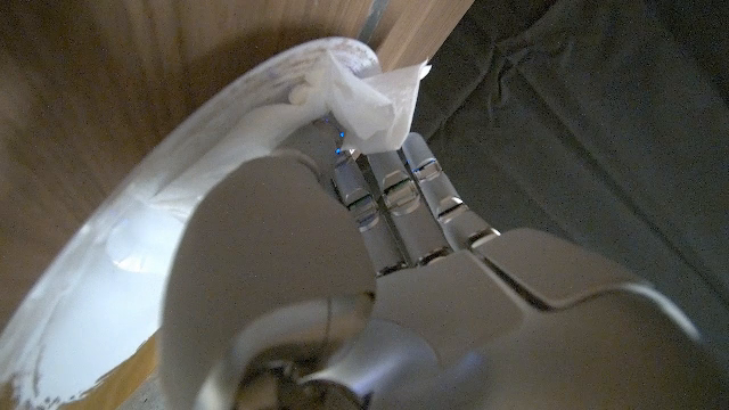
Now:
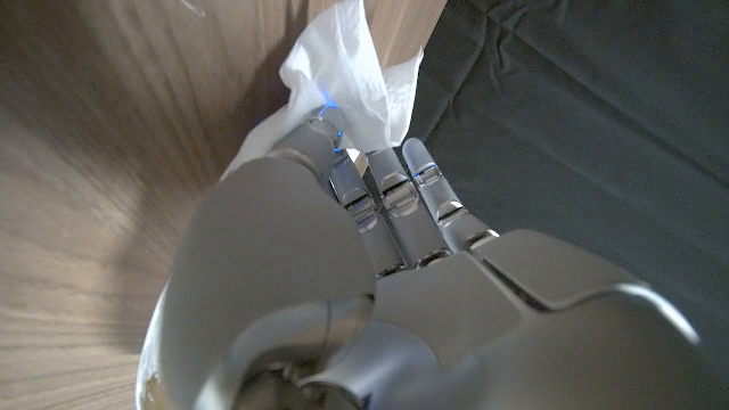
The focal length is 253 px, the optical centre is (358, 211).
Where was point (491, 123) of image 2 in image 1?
[479, 153]
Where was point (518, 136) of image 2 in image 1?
[502, 170]
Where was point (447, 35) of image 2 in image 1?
[452, 56]
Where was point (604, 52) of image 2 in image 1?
[595, 106]
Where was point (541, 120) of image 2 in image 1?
[527, 159]
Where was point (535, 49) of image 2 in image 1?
[535, 89]
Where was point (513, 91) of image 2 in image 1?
[505, 126]
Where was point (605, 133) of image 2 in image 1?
[581, 183]
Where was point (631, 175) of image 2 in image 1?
[596, 227]
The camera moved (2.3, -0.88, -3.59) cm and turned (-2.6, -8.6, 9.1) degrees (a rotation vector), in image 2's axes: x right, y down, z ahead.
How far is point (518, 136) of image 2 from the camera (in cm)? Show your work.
In image 1: (502, 170)
Lens distortion: small
Corrected for the turn = (502, 170) rotated by (2.6, 8.6, -9.1) degrees = (549, 125)
Parallax in x = 549 - 518 = 31 px
Pixels from centre = 549 - 358 = 191 px
Depth = (focal length * move right - pixels from centre * move ahead) / parallax = (253 * 2.3 - 191 * (-3.59)) / 31 = (581.9 - (-685.69)) / 31 = 1267.59 / 31 = 40.9 cm
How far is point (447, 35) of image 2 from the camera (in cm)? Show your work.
In image 1: (452, 56)
Lens distortion: small, but non-square pixels can throw off triangulation
Depth: about 36.0 cm
